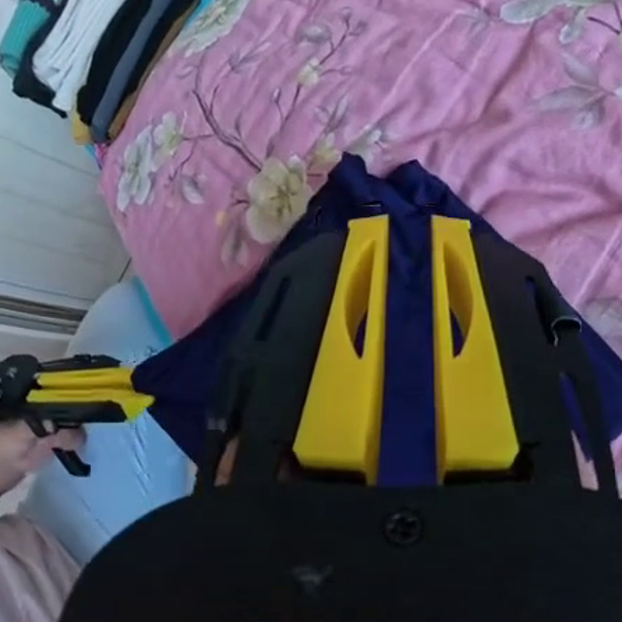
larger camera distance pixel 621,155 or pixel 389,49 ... pixel 389,49
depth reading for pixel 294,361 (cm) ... 8.1
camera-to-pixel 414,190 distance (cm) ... 24.4
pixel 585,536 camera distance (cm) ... 4.2
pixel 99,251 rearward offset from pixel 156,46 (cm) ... 90.3
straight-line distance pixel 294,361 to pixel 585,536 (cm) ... 6.0
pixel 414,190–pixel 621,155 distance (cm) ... 13.7
